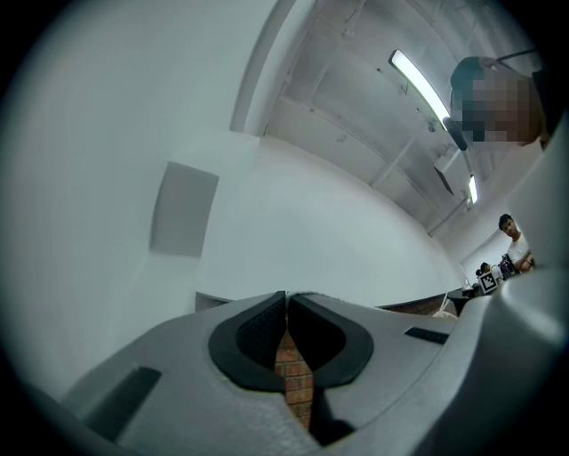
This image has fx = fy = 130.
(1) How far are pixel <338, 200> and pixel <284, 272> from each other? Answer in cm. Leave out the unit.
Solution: 76.8
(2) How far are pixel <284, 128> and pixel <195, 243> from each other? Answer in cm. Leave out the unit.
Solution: 162.9
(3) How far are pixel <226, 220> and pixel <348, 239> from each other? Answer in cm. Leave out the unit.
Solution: 64.3
